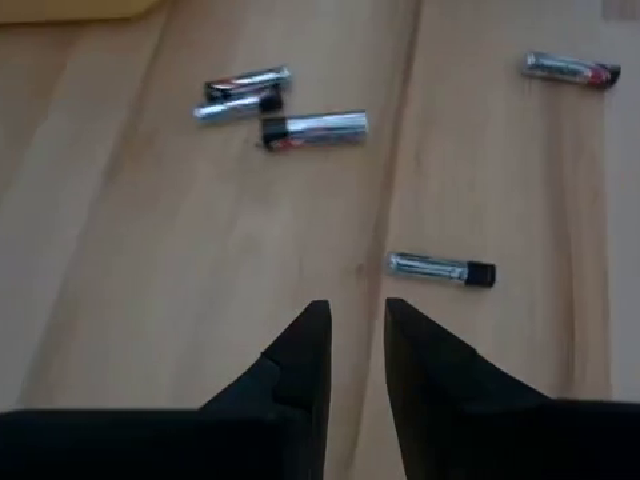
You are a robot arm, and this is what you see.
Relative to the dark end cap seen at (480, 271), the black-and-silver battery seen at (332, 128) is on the left in the image.
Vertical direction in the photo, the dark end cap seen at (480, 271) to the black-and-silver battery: up.
